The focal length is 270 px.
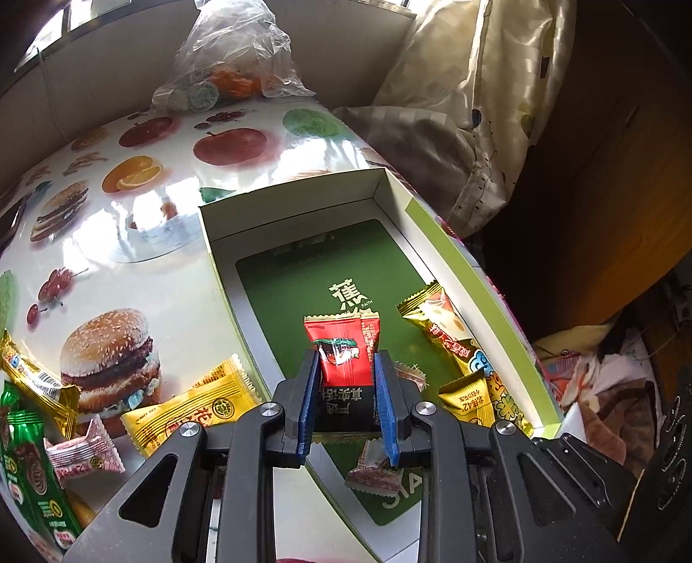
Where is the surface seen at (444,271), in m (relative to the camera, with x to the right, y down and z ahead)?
(0.074, -0.015, 0.187)

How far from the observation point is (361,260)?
189mm

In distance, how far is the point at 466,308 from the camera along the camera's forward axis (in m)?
0.178

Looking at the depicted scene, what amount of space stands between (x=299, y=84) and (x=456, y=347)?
0.371 metres

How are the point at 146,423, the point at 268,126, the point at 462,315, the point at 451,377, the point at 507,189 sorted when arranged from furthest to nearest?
the point at 507,189, the point at 268,126, the point at 462,315, the point at 451,377, the point at 146,423

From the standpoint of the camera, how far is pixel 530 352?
0.622 ft

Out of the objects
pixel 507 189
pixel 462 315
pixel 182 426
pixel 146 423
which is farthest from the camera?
pixel 507 189

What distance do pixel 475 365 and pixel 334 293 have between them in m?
0.099

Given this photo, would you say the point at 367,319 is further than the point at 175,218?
No

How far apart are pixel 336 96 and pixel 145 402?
24.83 inches

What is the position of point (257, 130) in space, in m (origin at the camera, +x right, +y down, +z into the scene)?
(-0.102, -0.189, 0.261)

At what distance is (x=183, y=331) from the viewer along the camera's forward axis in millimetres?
139

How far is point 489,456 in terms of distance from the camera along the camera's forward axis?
61 millimetres

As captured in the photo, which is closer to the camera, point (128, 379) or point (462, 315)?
point (128, 379)

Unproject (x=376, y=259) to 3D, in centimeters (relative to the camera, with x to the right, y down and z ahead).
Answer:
(2.4, -2.3, 19.3)

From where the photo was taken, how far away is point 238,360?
0.432 ft

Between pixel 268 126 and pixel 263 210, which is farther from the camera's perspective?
pixel 268 126

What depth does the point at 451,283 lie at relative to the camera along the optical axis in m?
0.184

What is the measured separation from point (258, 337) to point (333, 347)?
0.167 feet

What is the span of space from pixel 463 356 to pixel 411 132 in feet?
1.519

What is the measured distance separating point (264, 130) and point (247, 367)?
267mm

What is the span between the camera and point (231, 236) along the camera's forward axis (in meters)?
0.172

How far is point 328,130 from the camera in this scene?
0.283 meters
